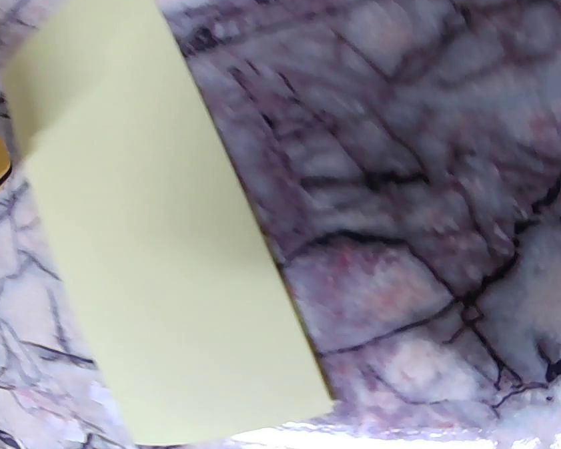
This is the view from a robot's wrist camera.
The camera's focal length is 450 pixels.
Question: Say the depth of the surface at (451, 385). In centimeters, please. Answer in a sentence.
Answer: That's 12.2 cm.

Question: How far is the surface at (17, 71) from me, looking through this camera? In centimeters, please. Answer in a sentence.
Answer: It's roughly 19.0 cm from the lens.

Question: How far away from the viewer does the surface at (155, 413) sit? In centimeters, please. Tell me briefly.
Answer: Somewhere near 17.1 cm.

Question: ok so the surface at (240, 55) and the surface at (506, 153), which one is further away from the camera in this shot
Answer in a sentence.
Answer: That's the surface at (240, 55).

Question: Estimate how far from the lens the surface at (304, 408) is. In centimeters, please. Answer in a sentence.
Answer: It's roughly 14.2 cm from the lens.

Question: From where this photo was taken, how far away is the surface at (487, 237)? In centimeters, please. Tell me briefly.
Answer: About 11.4 cm.

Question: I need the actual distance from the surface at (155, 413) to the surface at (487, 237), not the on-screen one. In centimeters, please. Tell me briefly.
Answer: Roughly 14.4 cm in a straight line.

